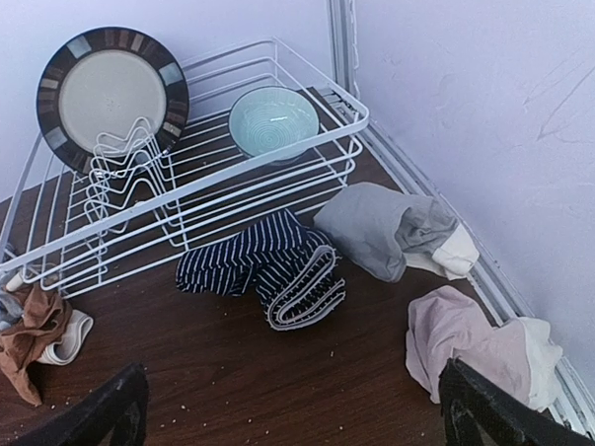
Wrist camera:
distance gripper fingertips→the tan cloth seen at (19, 344) (centimeters)? Leave out the unit. 30.3
